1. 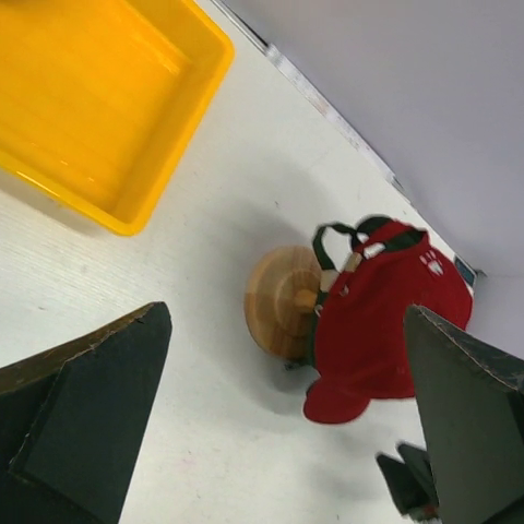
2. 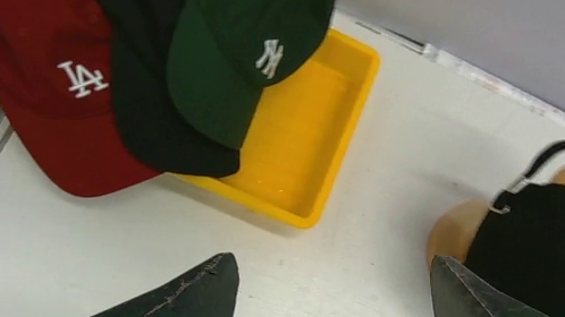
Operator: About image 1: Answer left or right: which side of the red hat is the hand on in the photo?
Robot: left
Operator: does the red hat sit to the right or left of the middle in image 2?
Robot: left
